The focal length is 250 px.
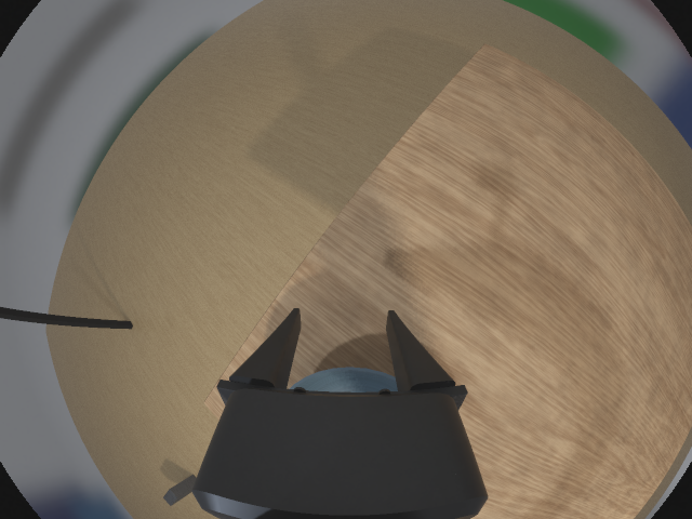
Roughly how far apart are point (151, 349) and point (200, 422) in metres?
0.669

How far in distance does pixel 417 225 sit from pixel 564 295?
0.244 metres

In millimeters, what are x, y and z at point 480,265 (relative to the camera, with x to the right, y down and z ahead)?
(174, 8, 289)

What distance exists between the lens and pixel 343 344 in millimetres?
303

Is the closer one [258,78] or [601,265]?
[601,265]

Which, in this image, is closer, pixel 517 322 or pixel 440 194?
pixel 517 322

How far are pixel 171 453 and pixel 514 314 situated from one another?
7.846 feet

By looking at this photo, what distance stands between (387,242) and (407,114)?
144.1cm

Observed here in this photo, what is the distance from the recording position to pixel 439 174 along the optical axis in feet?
1.064

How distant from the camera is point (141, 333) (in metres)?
1.457

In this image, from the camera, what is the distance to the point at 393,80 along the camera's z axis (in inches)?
57.79

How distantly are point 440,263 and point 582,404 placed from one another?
0.337 metres

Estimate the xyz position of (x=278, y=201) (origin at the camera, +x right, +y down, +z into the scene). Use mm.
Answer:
(-400, -342, 1411)

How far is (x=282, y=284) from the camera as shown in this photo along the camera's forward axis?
1.299 m

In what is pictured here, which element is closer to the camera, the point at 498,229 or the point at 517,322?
the point at 517,322

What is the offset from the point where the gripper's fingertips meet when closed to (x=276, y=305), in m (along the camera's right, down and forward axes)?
(-0.095, 0.023, 0.164)

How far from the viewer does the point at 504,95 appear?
0.331 meters

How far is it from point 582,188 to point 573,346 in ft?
0.842

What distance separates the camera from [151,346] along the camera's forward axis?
4.627 feet

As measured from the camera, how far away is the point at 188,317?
4.539ft

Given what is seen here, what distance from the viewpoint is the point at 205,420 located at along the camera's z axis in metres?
1.220

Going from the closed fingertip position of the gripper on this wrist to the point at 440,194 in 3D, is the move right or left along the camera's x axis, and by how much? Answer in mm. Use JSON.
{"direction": "right", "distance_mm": 132}

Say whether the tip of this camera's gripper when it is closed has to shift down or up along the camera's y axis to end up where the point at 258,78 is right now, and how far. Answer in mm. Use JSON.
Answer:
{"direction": "up", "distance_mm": 1698}

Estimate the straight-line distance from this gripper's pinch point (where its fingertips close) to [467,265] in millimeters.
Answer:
205

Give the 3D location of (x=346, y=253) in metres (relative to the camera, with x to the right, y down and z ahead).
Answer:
(0.001, -0.008, 0.326)
